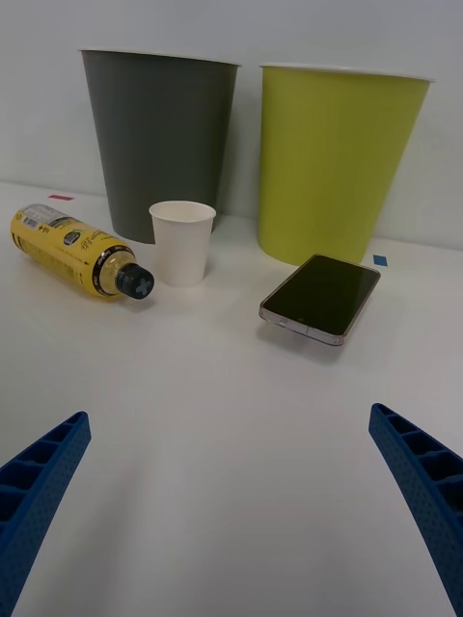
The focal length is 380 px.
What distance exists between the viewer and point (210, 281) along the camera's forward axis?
1.491 feet

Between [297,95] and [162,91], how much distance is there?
151 mm

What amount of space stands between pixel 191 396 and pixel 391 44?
0.531 metres

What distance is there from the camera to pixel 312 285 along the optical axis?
37.9 cm

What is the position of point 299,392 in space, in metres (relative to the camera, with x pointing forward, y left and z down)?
(0.303, -0.055, 0.067)

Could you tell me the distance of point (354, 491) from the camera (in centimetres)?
23.1

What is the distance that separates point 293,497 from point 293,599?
0.052m

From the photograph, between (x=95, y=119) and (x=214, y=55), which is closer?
(x=95, y=119)

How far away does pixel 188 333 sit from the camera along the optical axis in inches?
14.17

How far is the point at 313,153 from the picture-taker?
0.430 metres

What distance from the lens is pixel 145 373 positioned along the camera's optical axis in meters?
0.307

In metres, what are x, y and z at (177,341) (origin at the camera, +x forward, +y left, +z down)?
(0.346, 0.049, 0.030)

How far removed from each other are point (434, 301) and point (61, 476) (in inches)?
18.11

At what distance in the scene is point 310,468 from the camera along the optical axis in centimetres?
24.3

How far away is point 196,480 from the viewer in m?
0.229

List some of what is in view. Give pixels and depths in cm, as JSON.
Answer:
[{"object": "white paper cup", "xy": [183, 241], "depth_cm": 39.9}, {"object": "dark phone", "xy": [322, 299], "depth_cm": 35.7}, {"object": "gray bin", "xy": [160, 135], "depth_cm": 45.6}, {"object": "yellow plastic bottle", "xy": [74, 250], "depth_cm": 37.8}, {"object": "light green bin", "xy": [333, 160], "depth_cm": 42.9}]

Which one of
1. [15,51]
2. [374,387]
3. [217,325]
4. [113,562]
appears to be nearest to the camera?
[113,562]

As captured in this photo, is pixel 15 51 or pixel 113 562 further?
pixel 15 51
